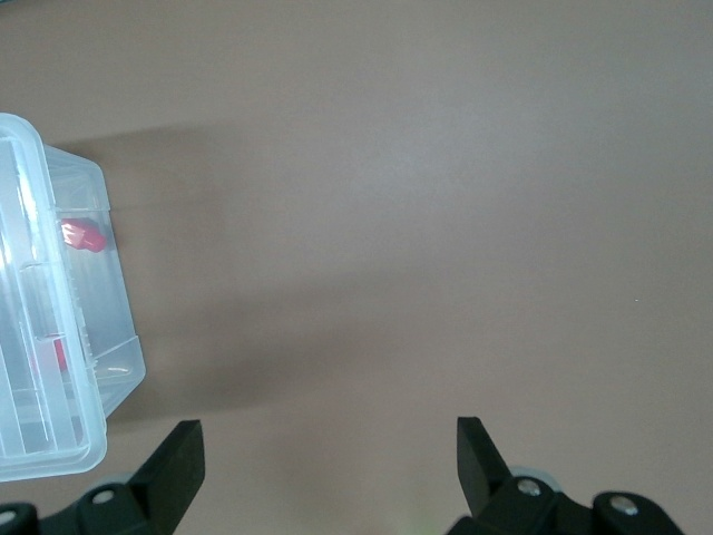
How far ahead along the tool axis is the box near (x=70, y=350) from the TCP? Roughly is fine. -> 0.27 m.
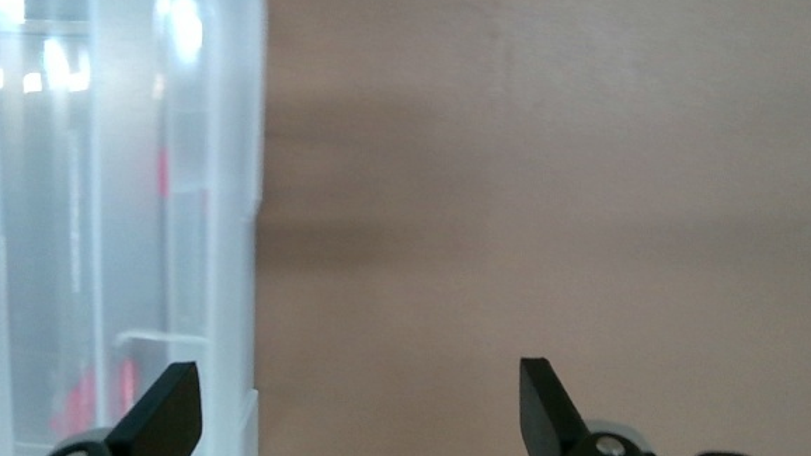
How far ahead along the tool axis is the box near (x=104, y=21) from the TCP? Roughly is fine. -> 0.19 m.
